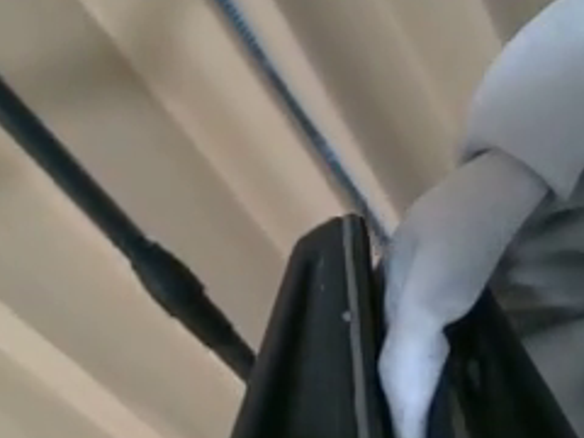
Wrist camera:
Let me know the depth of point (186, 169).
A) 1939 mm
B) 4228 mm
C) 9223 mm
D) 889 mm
D
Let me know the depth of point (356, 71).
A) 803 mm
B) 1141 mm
A
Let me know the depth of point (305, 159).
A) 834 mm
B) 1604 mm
A
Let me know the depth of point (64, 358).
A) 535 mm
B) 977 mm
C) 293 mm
B
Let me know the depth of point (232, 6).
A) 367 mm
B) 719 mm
B
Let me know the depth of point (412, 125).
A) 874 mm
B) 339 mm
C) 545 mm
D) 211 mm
A
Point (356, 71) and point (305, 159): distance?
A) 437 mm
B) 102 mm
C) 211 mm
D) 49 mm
B
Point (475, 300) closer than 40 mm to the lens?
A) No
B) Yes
A
